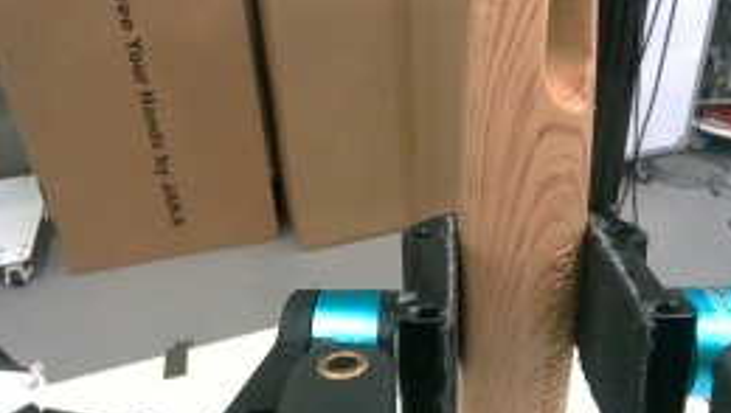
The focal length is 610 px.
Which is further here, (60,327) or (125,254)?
(125,254)

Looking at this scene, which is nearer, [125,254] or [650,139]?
[125,254]

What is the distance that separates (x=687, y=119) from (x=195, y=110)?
1.965m

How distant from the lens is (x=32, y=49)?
165.0cm

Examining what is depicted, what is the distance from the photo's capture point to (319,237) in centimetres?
203.0

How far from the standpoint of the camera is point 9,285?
1.935 metres

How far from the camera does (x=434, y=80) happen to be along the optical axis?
1.923 meters

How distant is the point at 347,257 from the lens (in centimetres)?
197.4

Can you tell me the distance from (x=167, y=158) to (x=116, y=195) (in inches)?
6.93

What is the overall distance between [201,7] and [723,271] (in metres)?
1.734

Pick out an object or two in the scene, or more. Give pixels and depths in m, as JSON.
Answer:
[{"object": "handle", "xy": [527, 220], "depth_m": 0.091}]

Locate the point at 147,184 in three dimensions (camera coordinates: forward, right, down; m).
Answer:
(1.879, -0.616, -0.061)

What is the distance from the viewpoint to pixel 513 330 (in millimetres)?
98

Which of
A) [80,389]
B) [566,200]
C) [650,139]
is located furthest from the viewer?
[650,139]

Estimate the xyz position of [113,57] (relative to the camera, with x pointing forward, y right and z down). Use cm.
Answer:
(170.6, -63.5, -38.0)

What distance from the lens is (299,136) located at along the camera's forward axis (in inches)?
73.55

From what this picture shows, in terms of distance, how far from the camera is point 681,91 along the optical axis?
239.3 centimetres

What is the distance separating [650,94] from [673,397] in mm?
2517
